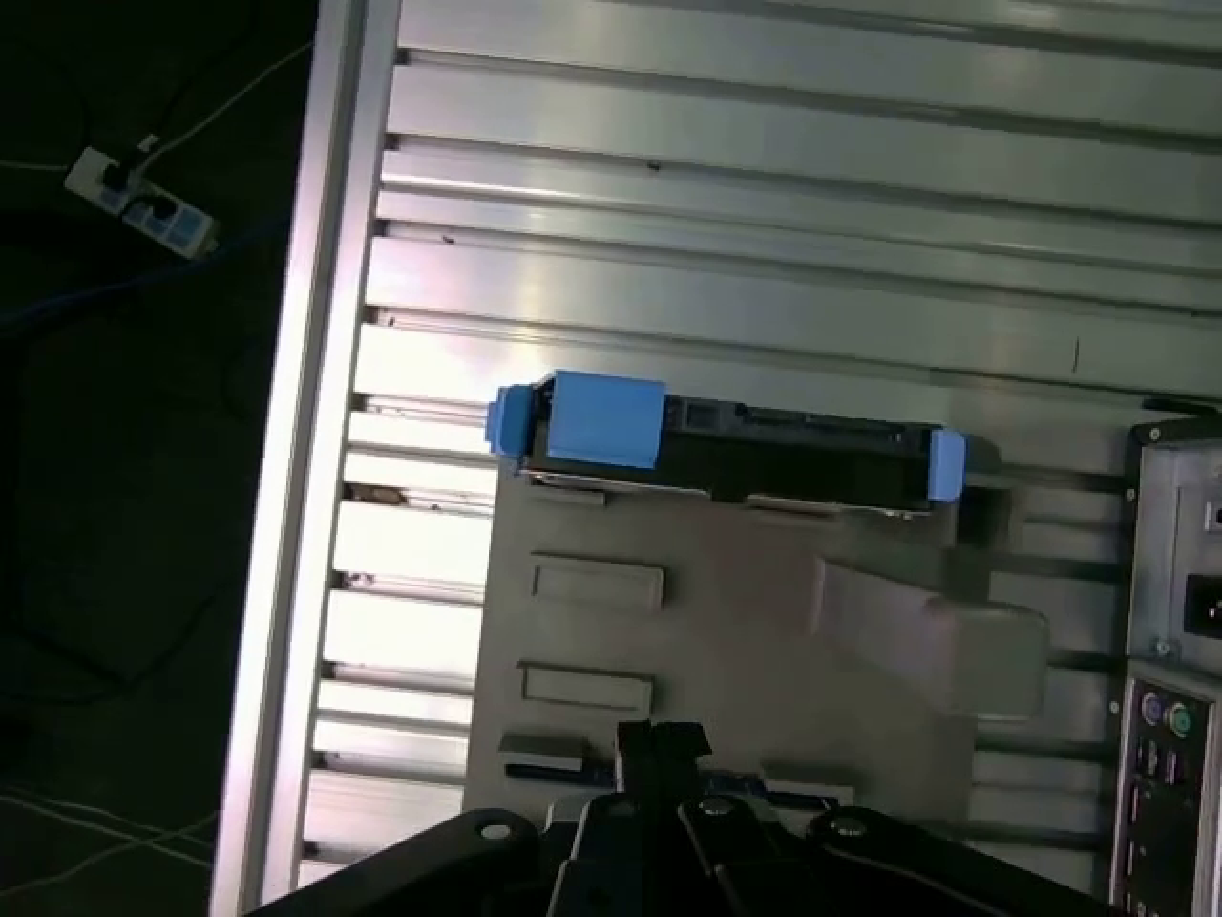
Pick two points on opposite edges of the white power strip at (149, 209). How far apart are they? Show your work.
True size ≈ 23.9 cm
Endpoints: (75, 165), (215, 248)
Apparent size = √((215 − 75)² + (248 − 165)²) = 163 px
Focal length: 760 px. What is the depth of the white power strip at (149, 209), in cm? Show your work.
Depth = focal length × true size ÷ apparent size = 760 × 23.9 ÷ 163 = 111.4 cm
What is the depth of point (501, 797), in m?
0.320
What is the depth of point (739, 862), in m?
0.094
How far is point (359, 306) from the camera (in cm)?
33.7
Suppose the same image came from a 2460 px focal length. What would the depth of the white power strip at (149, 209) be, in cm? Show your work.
Depth = focal length × true size ÷ apparent size = 2460 × 23.9 ÷ 163 = 360.7 cm
